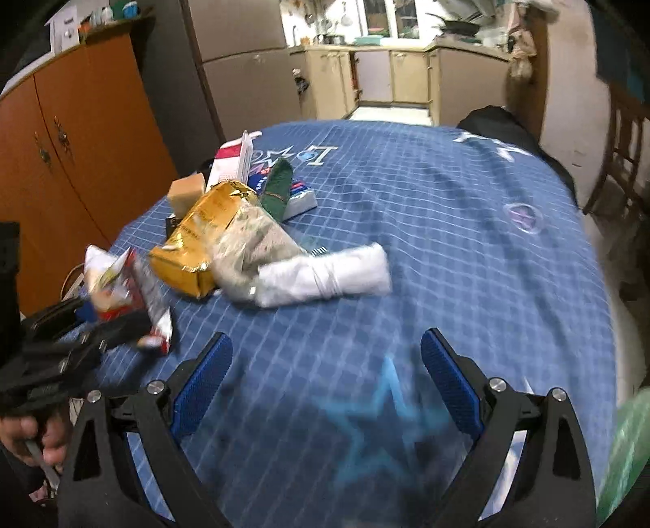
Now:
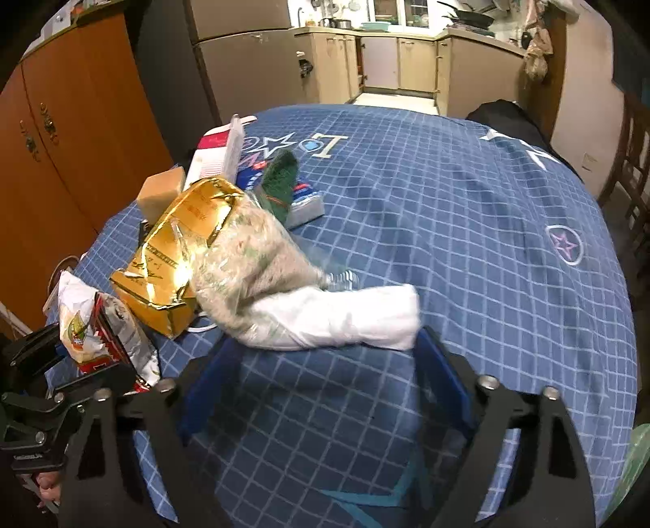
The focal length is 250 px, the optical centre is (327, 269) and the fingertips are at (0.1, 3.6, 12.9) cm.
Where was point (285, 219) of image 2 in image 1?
[284, 209]
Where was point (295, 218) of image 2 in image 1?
[294, 209]
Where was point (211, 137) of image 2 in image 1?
[227, 149]
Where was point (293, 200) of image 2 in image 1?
[290, 195]
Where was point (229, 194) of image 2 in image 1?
[244, 192]
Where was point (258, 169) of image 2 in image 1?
[264, 174]
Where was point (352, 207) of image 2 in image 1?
[338, 199]
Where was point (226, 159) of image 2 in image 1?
[240, 166]
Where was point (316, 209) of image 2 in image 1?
[310, 200]
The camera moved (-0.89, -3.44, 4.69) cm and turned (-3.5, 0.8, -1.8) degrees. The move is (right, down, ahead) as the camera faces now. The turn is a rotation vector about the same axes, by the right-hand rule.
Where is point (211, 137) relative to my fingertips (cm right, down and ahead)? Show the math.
In image 1: (227, 149)
Lens distortion: too large to triangulate
Depth ≈ 18.4 cm
Right of the camera ≈ -10.4 cm
Down from the camera ≈ -11.9 cm
From the fingertips = (right, down, depth) − fingertips = (-10.4, -11.9, 18.4) − (0.1, 3.6, 12.9) = (-10.5, -15.5, 5.5) cm
Between the fingers? no
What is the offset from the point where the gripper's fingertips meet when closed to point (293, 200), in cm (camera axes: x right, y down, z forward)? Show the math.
In image 1: (290, 195)
Lens distortion: too large to triangulate
Depth ≈ 16.1 cm
Right of the camera ≈ -2.3 cm
Down from the camera ≈ -4.6 cm
From the fingertips = (right, down, depth) − fingertips = (-2.3, -4.6, 16.1) − (0.1, 3.6, 12.9) = (-2.4, -8.2, 3.2) cm
Between the fingers? no
